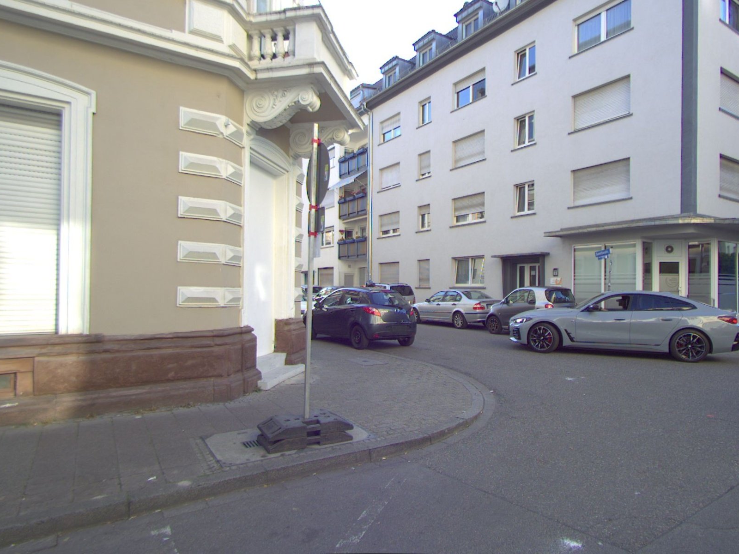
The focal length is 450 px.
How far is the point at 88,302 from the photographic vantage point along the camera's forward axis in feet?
17.2

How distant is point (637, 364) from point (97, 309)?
8.88 meters

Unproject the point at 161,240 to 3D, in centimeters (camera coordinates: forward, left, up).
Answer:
(562, 255, 42)

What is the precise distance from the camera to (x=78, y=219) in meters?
5.15

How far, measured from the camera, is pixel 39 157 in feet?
17.2

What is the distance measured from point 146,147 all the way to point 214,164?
788 millimetres

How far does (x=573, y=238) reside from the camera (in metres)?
16.7

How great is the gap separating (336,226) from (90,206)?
2689 cm

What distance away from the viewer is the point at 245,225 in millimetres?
7145

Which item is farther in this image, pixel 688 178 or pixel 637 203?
pixel 637 203

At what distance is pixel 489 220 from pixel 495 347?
10493 mm

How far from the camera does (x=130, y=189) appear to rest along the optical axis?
5.44m

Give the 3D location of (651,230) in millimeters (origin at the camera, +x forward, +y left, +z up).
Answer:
(14368, -9007, 1424)

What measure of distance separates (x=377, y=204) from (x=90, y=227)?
23051 mm

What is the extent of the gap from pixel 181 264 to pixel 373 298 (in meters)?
6.93

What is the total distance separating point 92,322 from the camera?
5.22m

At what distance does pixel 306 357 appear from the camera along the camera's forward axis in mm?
8848

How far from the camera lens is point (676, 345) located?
9528mm

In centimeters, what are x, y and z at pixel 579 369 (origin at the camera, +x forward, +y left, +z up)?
(821, -384, -162)

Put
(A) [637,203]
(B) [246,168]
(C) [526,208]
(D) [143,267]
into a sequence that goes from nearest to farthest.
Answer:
(D) [143,267], (B) [246,168], (A) [637,203], (C) [526,208]

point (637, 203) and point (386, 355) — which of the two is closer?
point (386, 355)

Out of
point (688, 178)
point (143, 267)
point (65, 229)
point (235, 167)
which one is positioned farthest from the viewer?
point (688, 178)

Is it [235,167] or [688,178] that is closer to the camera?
[235,167]
